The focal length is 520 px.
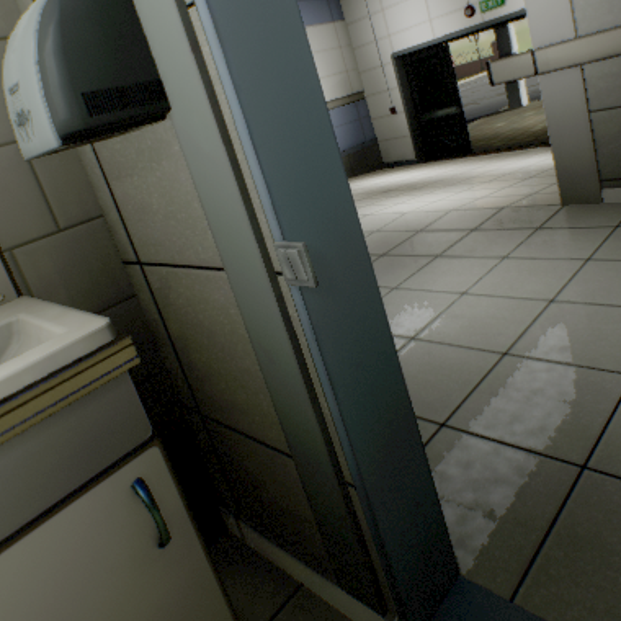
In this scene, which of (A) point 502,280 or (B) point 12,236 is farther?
(A) point 502,280

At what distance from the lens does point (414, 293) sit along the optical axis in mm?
3119

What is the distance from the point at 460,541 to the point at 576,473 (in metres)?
0.41

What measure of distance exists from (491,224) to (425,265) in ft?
2.49

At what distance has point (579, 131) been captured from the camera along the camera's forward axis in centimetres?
337

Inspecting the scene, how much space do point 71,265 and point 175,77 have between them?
0.74m

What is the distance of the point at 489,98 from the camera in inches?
747

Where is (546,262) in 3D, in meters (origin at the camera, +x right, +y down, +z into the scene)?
(1.37, -0.29, 2.94)

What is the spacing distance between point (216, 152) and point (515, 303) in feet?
6.90

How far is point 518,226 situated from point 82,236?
120 inches

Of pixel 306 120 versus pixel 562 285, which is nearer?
pixel 306 120

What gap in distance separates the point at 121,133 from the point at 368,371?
70cm

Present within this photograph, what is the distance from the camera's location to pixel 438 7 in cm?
849

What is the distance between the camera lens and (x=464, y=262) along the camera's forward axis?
3.31m

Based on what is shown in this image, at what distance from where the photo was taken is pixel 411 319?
282cm

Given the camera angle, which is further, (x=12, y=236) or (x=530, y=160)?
(x=530, y=160)

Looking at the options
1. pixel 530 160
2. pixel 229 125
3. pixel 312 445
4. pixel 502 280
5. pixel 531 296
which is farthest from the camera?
pixel 530 160

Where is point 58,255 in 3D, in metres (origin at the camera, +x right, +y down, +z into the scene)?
(-0.67, -0.16, 1.43)

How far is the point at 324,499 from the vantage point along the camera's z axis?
1.25 m

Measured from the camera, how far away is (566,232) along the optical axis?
324 centimetres

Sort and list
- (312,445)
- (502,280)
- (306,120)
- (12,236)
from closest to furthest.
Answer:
(306,120) < (312,445) < (12,236) < (502,280)

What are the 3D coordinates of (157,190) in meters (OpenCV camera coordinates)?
(-0.35, -0.28, 1.19)

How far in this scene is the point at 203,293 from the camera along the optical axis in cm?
126
